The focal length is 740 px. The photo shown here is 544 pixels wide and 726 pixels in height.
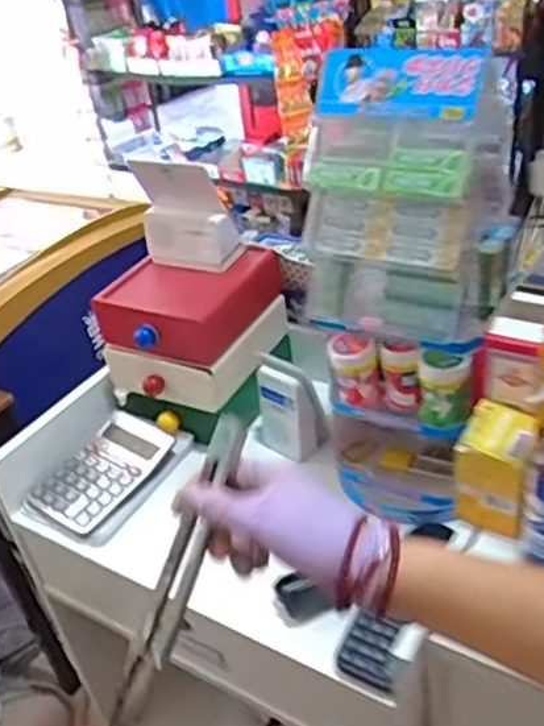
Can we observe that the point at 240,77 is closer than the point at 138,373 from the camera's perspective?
No

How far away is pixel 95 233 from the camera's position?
4.554 ft

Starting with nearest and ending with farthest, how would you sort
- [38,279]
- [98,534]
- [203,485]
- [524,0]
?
[203,485]
[98,534]
[38,279]
[524,0]

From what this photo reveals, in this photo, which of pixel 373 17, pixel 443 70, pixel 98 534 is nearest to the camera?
pixel 443 70

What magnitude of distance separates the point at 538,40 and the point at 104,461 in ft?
6.255

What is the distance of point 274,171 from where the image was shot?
8.531 ft

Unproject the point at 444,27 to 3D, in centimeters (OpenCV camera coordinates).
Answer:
(50.3, -97.9, 215.4)

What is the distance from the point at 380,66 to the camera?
0.707 m

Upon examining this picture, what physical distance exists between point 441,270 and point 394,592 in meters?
0.341

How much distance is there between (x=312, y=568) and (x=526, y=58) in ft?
7.091

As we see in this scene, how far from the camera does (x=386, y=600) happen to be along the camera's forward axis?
0.459 metres

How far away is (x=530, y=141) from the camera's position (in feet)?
7.401

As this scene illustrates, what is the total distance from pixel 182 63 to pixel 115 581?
2.261 meters

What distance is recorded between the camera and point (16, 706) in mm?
1600

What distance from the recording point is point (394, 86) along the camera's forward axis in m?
0.696

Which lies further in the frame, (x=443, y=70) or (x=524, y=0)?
(x=524, y=0)

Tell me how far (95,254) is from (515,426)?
0.908 m

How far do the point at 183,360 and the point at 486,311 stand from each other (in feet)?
1.350

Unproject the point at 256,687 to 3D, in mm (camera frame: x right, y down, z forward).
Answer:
(-18, 372, 853)

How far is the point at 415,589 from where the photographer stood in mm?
453

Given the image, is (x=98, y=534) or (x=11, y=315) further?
(x=11, y=315)

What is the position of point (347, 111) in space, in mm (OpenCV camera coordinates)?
(72, -240, 707)

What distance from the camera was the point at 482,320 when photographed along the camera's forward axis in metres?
0.738
